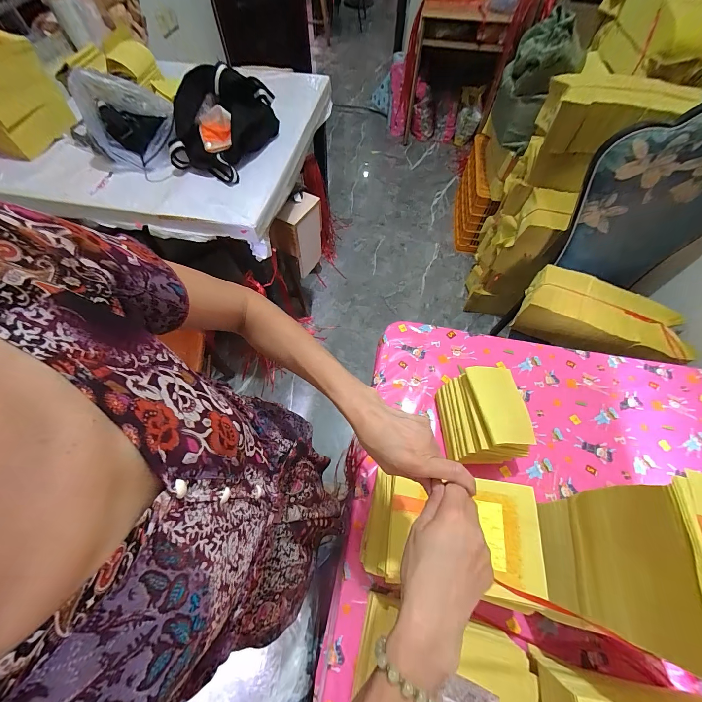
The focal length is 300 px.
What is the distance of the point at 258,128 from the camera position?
3.331 ft

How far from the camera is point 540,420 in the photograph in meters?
0.68

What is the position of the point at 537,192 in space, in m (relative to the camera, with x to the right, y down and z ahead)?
(0.729, -0.623, 1.185)

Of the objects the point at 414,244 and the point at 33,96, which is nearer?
the point at 33,96

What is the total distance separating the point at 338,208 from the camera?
2.11m

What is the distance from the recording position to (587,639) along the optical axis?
1.660 ft

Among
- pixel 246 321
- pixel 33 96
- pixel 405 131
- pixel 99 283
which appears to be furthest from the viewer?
pixel 405 131

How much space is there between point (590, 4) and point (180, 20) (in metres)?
2.21

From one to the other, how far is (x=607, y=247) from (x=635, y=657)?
109.0 centimetres

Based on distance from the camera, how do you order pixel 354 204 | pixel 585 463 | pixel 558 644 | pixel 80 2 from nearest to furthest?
pixel 558 644, pixel 585 463, pixel 80 2, pixel 354 204

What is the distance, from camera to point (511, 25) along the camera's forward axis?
1.66m

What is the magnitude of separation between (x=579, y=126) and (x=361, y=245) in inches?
46.03

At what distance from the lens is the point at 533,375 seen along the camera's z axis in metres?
0.73

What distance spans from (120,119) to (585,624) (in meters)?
1.70

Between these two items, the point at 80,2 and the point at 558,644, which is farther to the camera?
the point at 80,2

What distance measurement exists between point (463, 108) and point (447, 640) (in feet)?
9.15

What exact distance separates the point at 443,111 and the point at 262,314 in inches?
99.96

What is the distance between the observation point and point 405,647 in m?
0.22

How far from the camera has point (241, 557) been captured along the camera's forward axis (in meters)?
0.26

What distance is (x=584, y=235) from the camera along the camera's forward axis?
1.02 meters

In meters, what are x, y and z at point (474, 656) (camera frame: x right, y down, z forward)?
(0.186, 0.459, 0.454)

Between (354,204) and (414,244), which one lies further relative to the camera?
(354,204)

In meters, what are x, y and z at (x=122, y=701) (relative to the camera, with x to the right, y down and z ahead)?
(-0.115, 0.177, 0.152)
